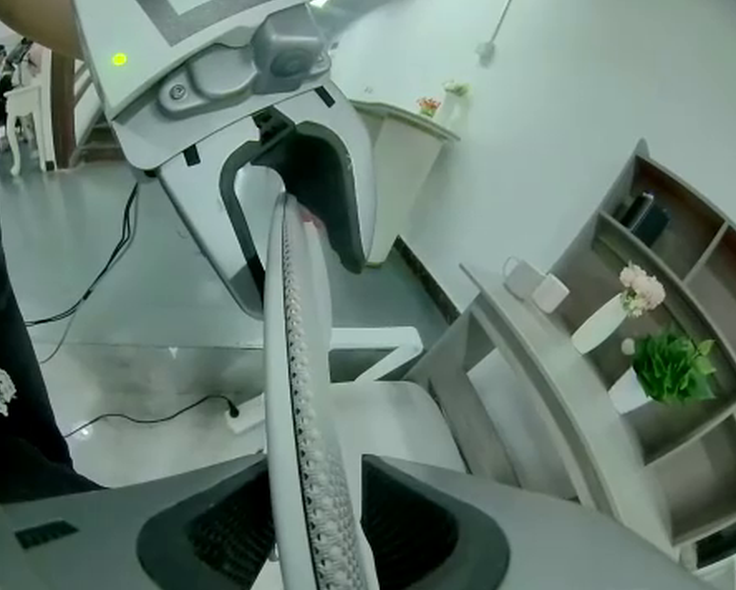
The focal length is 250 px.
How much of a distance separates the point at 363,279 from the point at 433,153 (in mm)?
673

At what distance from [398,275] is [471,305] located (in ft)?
2.50

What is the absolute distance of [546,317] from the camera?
0.67 meters

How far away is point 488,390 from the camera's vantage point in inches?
35.98

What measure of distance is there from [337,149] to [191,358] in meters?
0.76

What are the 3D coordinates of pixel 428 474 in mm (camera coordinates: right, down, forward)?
(25, 65, 78)

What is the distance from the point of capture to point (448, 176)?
1.32 meters

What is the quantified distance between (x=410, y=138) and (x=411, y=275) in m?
0.72

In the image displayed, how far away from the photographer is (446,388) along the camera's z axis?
0.88 m

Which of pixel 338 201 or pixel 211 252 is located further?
pixel 338 201

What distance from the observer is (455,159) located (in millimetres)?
1280

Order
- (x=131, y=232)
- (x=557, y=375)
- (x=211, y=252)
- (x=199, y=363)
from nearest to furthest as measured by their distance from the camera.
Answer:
(x=211, y=252)
(x=557, y=375)
(x=199, y=363)
(x=131, y=232)

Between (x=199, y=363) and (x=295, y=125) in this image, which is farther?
(x=199, y=363)

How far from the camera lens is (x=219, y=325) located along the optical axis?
27.14 inches

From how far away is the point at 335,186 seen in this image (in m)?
0.14

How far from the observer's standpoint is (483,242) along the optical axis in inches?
44.26

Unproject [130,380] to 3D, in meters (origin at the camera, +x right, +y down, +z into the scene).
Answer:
(-0.774, 0.255, 0.563)

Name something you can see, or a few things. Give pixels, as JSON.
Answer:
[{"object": "cable", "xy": [125, 416]}, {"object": "plant", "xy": [670, 360]}, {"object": "backrest", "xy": [292, 350]}]
